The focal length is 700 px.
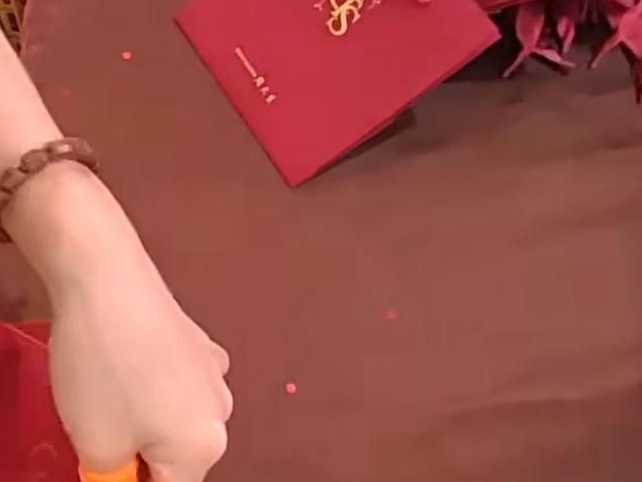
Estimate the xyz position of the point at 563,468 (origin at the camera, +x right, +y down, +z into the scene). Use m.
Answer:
(0.122, 0.117, 0.397)

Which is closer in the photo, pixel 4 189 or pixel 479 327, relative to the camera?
pixel 4 189

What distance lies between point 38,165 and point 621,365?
1.111ft

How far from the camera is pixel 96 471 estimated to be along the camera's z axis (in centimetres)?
23.9

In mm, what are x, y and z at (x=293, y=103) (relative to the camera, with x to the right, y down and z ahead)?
(-18, -82, 417)

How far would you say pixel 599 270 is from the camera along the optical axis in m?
0.444

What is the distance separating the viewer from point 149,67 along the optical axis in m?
0.427

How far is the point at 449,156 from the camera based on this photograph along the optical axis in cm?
44.6

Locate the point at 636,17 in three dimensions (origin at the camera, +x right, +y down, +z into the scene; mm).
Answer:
(196, -143, 484)

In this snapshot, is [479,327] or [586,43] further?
[586,43]

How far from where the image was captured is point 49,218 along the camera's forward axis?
225mm

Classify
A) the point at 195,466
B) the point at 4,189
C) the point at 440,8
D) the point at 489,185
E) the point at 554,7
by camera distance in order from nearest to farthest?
1. the point at 4,189
2. the point at 195,466
3. the point at 440,8
4. the point at 489,185
5. the point at 554,7

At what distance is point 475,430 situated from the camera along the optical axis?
1.302ft

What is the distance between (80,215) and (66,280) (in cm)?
2.3

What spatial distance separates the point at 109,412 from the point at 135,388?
0.038ft

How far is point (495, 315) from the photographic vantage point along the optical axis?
16.44 inches

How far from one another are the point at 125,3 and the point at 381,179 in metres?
0.202

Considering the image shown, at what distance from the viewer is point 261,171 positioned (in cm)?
41.9

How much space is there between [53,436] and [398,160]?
0.254 m

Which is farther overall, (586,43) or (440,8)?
(586,43)

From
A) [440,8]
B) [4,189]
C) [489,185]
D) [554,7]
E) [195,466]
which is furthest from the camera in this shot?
[554,7]

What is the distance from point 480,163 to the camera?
17.71 inches

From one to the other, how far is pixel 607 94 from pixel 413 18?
0.529ft
